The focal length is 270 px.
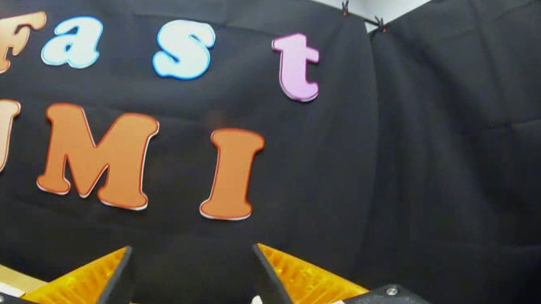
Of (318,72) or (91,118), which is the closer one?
(91,118)

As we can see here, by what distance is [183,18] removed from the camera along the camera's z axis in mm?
710

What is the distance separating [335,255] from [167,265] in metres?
0.576

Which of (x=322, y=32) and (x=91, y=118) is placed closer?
(x=91, y=118)

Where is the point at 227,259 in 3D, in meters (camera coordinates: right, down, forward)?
(-0.110, 0.378, 0.743)

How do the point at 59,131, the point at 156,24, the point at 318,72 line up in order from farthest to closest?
the point at 318,72 > the point at 156,24 > the point at 59,131

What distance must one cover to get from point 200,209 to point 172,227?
0.329 ft

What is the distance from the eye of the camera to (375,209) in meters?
0.912

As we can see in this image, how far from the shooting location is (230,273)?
747mm

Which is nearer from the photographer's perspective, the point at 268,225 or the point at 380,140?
the point at 268,225

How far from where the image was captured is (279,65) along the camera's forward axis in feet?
2.708

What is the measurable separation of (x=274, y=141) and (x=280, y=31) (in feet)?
1.461

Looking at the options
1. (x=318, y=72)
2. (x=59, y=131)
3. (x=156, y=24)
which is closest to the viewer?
(x=59, y=131)

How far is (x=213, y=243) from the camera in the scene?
0.727 metres

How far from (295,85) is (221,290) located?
79.1 cm

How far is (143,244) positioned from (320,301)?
0.702 metres

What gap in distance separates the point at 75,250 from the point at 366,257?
0.982 m

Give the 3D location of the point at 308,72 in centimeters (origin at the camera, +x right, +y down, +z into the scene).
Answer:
(14.5, -30.7, 87.4)

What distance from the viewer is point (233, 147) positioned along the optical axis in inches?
29.51

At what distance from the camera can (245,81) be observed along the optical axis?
76.6cm

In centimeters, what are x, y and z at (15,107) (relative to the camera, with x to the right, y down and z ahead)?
(-72.6, -14.0, 47.6)

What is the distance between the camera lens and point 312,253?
842 millimetres

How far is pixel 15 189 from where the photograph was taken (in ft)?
1.565
